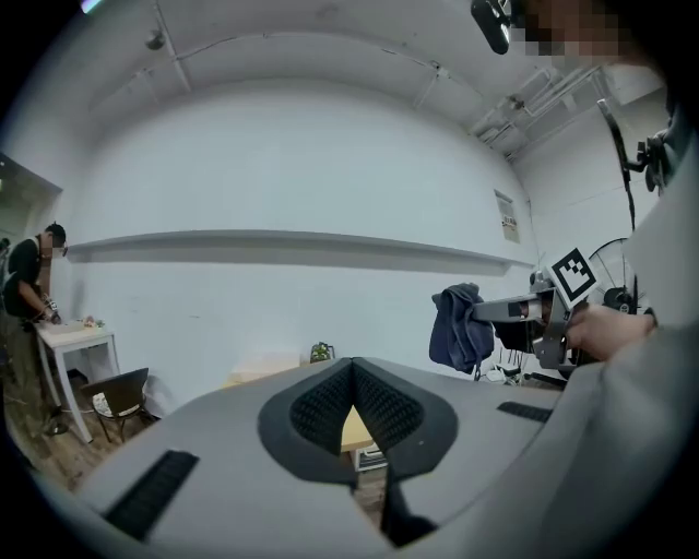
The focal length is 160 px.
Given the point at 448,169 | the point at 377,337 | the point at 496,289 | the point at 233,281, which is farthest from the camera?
the point at 496,289

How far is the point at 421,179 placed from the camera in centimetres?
104.4

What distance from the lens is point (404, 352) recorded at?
3.504 feet

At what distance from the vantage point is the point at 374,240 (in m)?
0.96

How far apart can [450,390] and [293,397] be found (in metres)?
0.07

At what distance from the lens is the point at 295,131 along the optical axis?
2.816 ft

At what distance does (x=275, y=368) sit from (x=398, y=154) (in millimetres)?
1561

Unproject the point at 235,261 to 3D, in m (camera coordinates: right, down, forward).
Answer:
(-0.688, -0.106, 0.873)

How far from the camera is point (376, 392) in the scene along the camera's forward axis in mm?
81

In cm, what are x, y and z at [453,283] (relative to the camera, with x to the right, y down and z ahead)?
(83.4, 3.4, 119.7)

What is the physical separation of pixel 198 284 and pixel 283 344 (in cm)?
65.6

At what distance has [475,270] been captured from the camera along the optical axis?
1270mm

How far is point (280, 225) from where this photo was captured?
0.80 metres

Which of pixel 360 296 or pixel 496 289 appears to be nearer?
pixel 360 296

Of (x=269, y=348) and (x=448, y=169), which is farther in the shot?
(x=448, y=169)

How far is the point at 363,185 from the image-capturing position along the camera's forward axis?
0.93m

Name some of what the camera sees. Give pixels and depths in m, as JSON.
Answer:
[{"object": "cloth", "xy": [458, 324], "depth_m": 0.217}]

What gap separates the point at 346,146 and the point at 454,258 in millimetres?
1173
